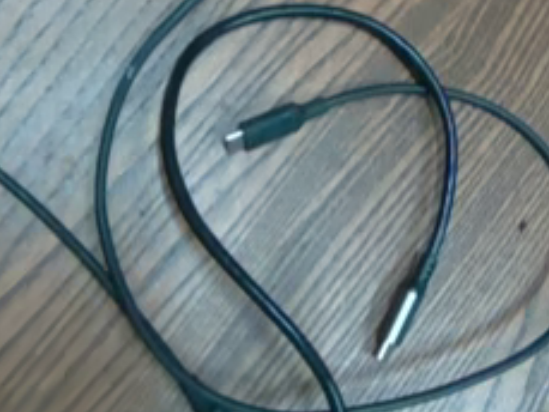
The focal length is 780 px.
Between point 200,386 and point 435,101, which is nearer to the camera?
point 200,386

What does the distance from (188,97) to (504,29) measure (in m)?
0.14

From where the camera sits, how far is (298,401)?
0.29m

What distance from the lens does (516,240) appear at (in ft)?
1.03

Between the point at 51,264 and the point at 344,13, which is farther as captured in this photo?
the point at 344,13

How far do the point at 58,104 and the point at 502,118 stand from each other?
17.3 centimetres

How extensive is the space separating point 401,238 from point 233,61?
0.307ft

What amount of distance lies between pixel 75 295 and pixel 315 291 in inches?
3.39

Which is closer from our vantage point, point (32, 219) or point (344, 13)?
point (32, 219)

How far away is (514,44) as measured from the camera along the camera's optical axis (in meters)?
0.32

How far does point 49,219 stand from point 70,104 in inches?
1.62

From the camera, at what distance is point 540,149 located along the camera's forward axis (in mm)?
316

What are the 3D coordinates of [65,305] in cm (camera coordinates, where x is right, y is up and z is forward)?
(-7.2, -3.4, 27.5)

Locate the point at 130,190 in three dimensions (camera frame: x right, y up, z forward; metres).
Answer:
(-0.051, 0.006, 0.281)

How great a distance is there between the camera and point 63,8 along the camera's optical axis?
0.908 feet

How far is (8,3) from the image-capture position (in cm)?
27.2

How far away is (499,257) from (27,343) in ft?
0.59

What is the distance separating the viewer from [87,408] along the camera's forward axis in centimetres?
27.6

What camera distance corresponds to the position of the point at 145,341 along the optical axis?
0.911ft

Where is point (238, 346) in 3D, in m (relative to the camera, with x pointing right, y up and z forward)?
(-0.013, -0.050, 0.288)

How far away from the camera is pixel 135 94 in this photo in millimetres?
282
